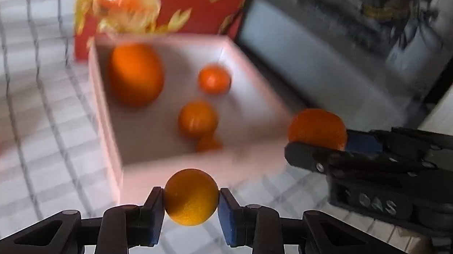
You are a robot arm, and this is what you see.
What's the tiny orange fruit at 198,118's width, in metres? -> 0.045
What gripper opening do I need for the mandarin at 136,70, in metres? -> 0.065
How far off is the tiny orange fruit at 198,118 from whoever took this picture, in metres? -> 0.298
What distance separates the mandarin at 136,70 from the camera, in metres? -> 0.292
